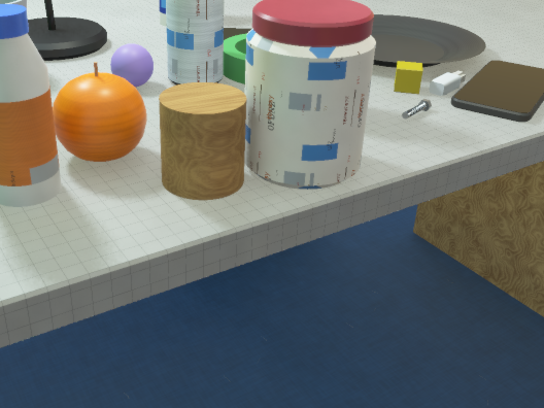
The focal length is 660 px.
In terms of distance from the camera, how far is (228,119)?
16.10 inches

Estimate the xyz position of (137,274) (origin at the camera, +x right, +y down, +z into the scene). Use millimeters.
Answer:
(-77, 40, 374)

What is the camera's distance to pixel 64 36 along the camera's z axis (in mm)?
677

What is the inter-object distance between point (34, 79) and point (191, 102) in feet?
0.317

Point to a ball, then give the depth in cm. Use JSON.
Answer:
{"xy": [132, 64], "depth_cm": 58.0}

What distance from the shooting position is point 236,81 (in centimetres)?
63.0

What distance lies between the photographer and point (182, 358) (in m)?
1.575

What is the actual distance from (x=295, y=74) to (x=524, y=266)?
155.7 cm

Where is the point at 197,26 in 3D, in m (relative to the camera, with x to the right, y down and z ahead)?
(-0.066, -0.158, 0.576)

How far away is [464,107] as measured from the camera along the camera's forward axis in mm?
590

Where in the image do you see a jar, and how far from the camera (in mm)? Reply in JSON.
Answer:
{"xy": [307, 89], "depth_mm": 408}

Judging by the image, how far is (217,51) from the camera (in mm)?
600

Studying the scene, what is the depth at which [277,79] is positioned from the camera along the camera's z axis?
41.1 centimetres

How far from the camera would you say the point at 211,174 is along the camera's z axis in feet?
1.388

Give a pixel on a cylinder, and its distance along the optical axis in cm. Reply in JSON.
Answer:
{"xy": [202, 139], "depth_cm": 40.9}

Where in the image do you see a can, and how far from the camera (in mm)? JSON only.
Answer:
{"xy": [195, 5], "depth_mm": 567}

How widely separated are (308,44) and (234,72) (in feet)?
0.784
